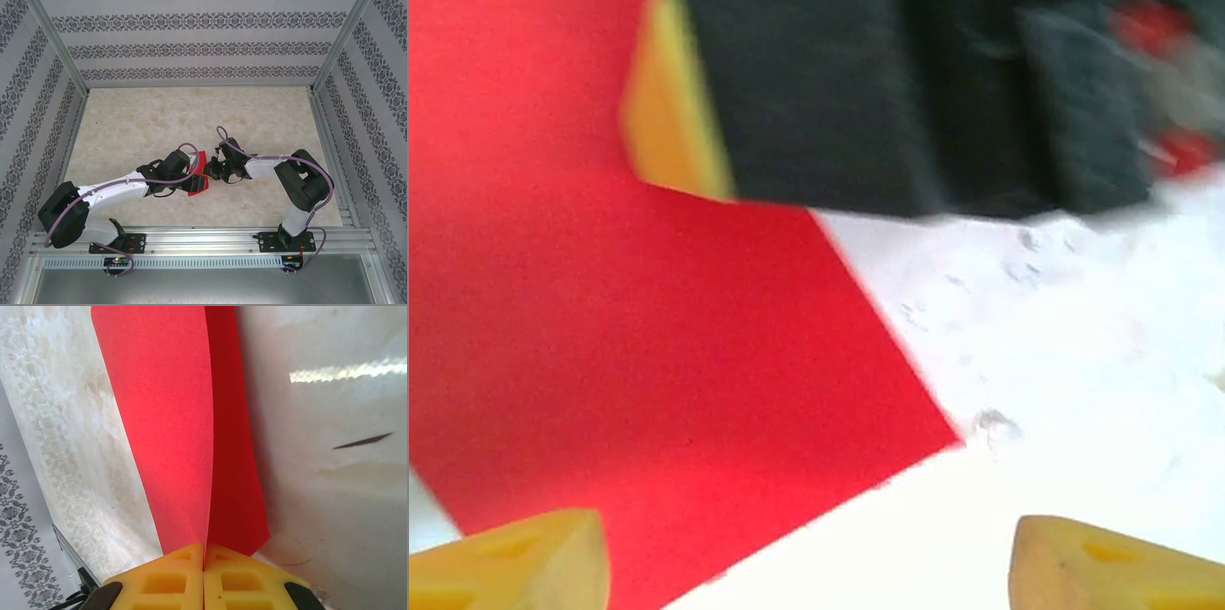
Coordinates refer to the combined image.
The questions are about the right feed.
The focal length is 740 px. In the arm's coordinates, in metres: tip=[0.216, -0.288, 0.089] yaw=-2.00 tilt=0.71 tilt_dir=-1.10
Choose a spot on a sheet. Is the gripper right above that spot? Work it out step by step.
Sheet: at (555, 256)
Spot straight below the gripper: (644, 459)
Error right in the picture ≈ -0.020 m
Error up in the picture ≈ 0.044 m
Picture right, in the arm's axes = (cos(yaw), sin(yaw)) = (cos(-2.00), sin(-2.00)) = (-0.416, -0.909)
Picture up, in the arm's axes = (-sin(yaw), cos(yaw)) = (0.909, -0.416)
Move = error right × picture right + error up × picture up = -0.020 × (-0.416, -0.909) + 0.044 × (0.909, -0.416) = (0.048, 0.000) m
New position = tip + move = (0.216, -0.288) + (0.048, 0.000) = (0.264, -0.288) m
Distance to move = √(0.048² + 0.000²) = 0.048 m
Lined up (within 0.02 m)? 0.048 ≥ 0.02, so no
